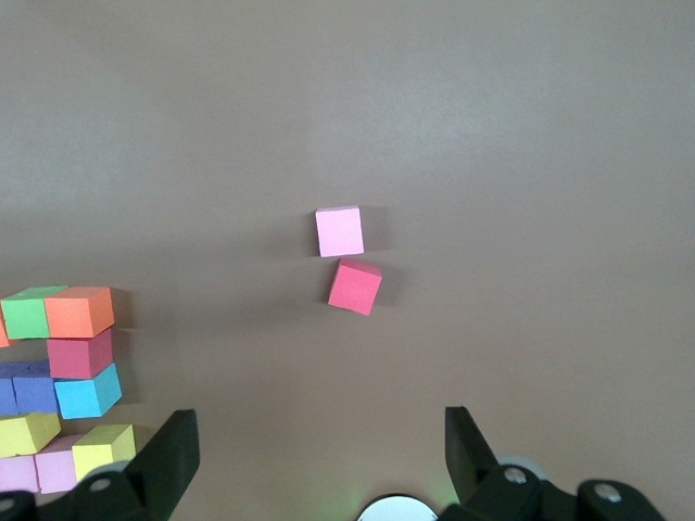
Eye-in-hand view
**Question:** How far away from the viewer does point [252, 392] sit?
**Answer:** 68.1 cm

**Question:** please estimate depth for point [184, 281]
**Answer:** 64.2 cm

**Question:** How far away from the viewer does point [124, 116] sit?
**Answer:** 59.2 cm

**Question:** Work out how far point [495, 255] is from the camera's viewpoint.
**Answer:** 63.0 cm

